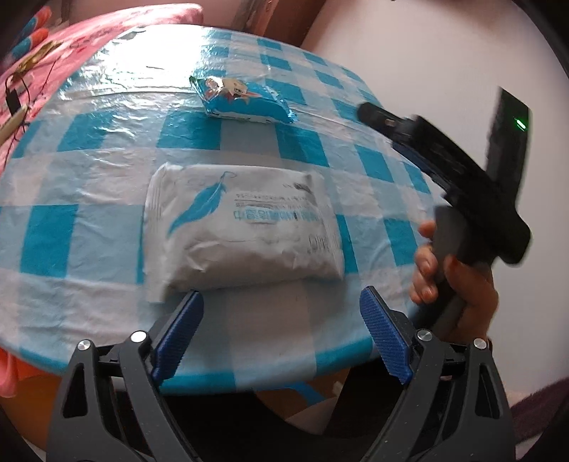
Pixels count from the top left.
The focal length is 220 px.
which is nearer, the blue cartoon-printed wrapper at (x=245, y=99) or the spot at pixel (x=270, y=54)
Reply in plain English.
Of the blue cartoon-printed wrapper at (x=245, y=99) and the spot at pixel (x=270, y=54), the one in front from the camera's view is the blue cartoon-printed wrapper at (x=245, y=99).
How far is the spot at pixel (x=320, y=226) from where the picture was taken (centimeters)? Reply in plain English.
Looking through the camera, the spot at pixel (x=320, y=226) is about 15.5 cm away.
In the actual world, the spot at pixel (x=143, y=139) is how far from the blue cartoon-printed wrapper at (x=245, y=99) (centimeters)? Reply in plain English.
The spot at pixel (x=143, y=139) and the blue cartoon-printed wrapper at (x=245, y=99) are 10.0 cm apart.
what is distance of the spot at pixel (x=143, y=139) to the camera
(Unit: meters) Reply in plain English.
From the lens, the spot at pixel (x=143, y=139) is about 0.146 m away.
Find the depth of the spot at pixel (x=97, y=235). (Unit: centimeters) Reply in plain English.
The estimated depth of the spot at pixel (x=97, y=235) from the camera is 10.5 cm.
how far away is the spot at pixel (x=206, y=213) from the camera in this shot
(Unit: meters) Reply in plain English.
The spot at pixel (x=206, y=213) sits 0.120 m from the camera.
